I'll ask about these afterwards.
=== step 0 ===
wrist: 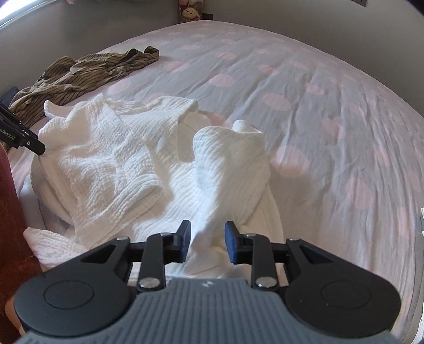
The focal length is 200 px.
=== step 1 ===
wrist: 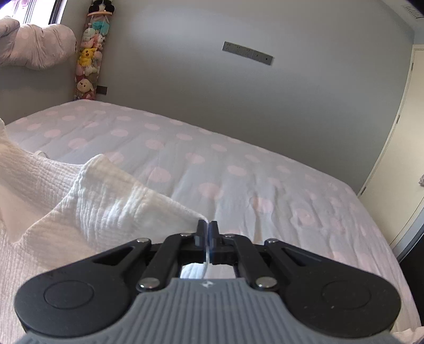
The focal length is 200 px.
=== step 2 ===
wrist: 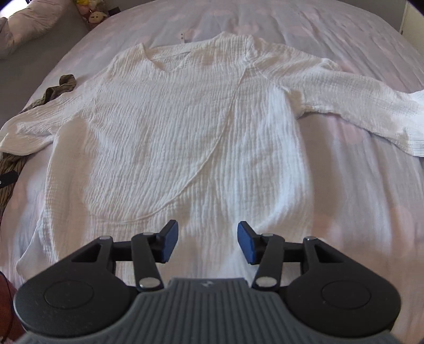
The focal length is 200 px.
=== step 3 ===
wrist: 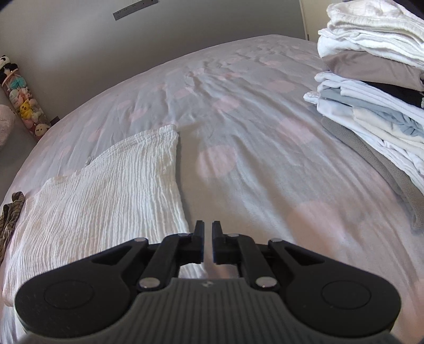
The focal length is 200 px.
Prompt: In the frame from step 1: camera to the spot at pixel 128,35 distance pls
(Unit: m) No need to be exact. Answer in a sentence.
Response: It's roughly 1.40 m from the lens.

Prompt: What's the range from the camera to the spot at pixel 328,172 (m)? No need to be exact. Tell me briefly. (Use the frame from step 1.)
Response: Looks like 1.73 m.

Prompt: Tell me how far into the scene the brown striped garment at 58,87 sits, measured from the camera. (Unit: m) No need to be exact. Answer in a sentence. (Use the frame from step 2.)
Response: It's 0.40 m away.

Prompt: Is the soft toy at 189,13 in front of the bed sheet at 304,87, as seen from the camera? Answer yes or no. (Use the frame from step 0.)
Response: No.

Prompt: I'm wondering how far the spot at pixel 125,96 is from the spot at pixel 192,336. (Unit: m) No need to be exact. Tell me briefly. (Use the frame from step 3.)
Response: Approximately 0.87 m.

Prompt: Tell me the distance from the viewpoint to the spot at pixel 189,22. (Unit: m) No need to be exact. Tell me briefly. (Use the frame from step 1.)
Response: Depth: 1.32 m.

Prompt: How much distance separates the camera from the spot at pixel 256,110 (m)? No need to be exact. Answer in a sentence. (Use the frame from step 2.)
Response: The depth is 0.27 m.

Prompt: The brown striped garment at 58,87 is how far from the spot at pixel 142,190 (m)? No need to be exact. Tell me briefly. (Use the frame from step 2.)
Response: 0.46 m

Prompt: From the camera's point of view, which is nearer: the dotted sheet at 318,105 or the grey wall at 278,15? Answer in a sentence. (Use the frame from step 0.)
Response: That would be the dotted sheet.

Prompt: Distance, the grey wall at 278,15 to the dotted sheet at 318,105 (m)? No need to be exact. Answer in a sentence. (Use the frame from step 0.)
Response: That's roughly 1.61 m.

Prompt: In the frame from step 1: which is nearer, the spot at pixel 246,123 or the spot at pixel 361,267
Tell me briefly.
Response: Should be the spot at pixel 361,267.

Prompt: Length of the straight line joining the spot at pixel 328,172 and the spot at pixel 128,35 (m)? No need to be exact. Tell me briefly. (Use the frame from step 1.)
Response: 2.36 m or so.

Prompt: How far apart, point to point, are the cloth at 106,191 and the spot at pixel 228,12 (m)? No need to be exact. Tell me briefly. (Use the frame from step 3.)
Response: Around 1.96 m, point to point.

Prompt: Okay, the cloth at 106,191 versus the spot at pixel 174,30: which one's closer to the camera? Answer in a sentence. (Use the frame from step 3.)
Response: The cloth at 106,191 is closer to the camera.

